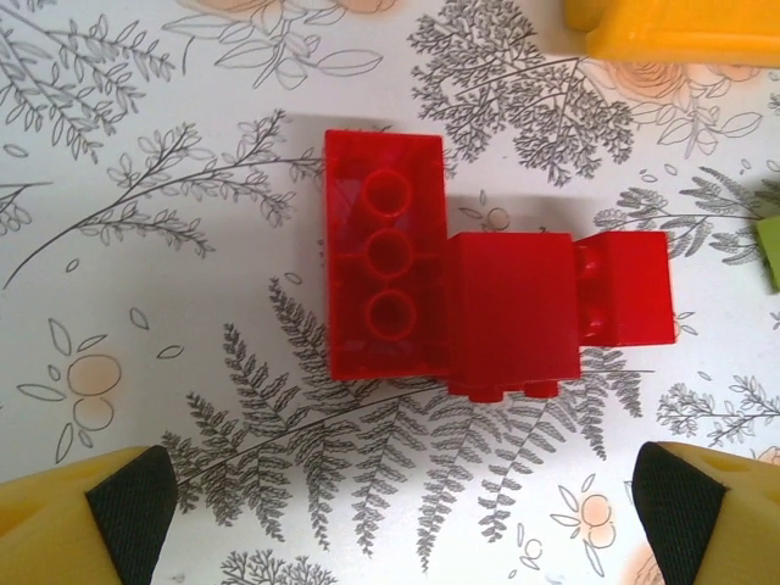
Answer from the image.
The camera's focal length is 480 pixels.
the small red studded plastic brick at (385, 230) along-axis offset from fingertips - 0.05 m
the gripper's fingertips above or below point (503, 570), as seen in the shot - above
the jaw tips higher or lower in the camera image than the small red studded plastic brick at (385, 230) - lower
